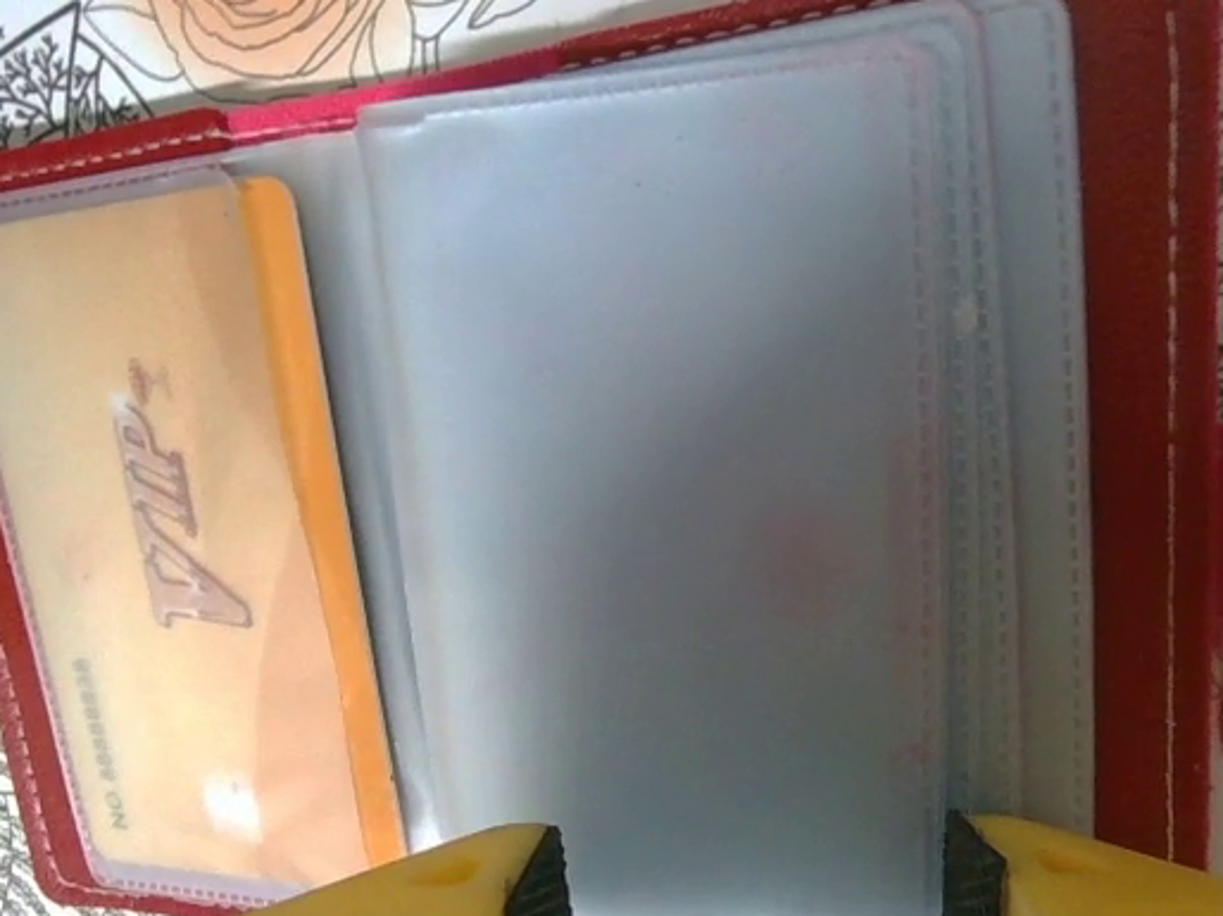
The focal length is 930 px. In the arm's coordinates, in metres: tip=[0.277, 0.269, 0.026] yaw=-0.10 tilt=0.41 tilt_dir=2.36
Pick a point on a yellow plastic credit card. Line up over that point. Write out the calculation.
Yellow plastic credit card: at (170, 536)
Spot straight below the gripper: (769, 839)
Gap right in the image ≈ -0.076 m
Gap up in the image ≈ 0.030 m
Image right, in the arm's axes = (cos(yaw), sin(yaw)) = (cos(-0.10), sin(-0.10)) = (0.995, -0.100)
Image up, in the arm's axes = (-sin(yaw), cos(yaw)) = (0.100, 0.995)
Move = gap right × image right + gap up × image up = -0.076 × (0.995, -0.100) + 0.030 × (0.100, 0.995) = (-0.073, 0.037) m
Target = tip + move = (0.277, 0.269) + (-0.073, 0.037) = (0.204, 0.306) m
Distance to move = √((-0.073)² + 0.037²) = 0.082 m
Lined up already (within 0.02 m)? 0.082 ≥ 0.02, so no
